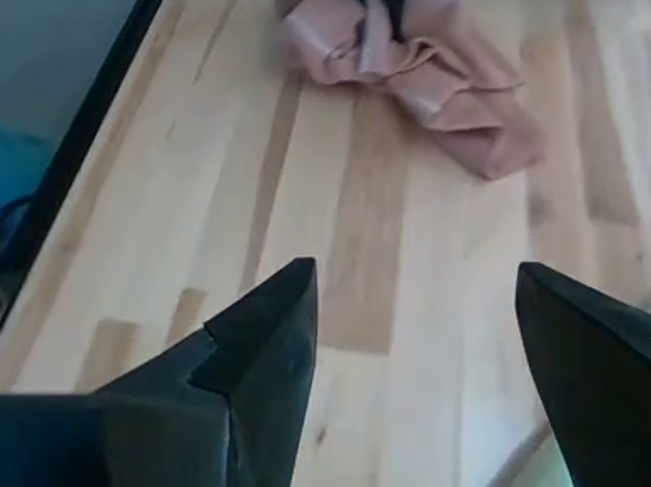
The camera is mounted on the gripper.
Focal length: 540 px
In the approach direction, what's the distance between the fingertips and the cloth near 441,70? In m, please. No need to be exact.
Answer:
About 0.32 meters.
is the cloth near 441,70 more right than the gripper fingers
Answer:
Yes.
